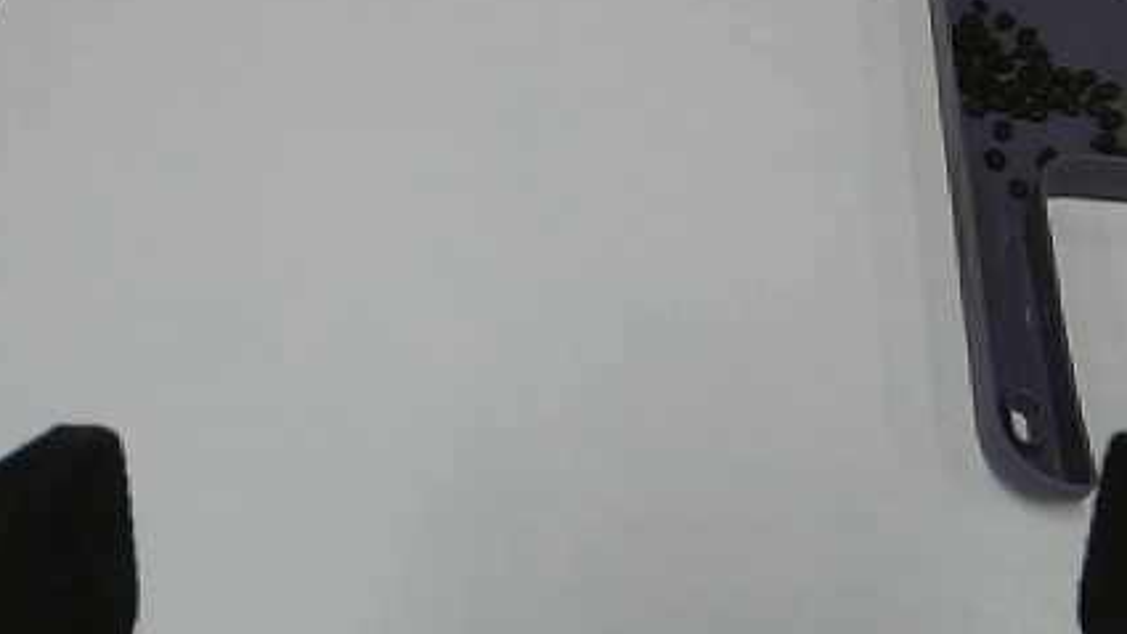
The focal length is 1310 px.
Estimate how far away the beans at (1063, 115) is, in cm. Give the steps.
Actual size ≈ 8.0 cm
Edge pixels: (952, 40), (1123, 156)
Size in pixels = √((1123 − 952)² + (156 − 40)²) = 207 px
Distance from the camera = focal length × actual size / size in pixels = 1310 × 8.0 / 207 = 50.6 cm
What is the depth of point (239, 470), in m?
0.41
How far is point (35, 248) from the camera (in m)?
0.46
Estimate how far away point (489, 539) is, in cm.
39.4
